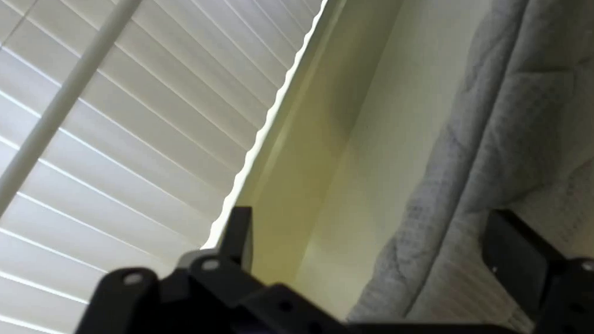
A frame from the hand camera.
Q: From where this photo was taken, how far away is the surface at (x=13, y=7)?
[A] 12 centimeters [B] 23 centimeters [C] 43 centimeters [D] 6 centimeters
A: [B] 23 centimeters
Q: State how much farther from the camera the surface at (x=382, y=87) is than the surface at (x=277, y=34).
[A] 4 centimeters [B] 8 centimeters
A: [B] 8 centimeters
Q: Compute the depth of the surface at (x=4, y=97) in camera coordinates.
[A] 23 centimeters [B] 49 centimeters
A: [A] 23 centimeters
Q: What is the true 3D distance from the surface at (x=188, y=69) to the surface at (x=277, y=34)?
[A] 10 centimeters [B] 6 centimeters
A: [A] 10 centimeters
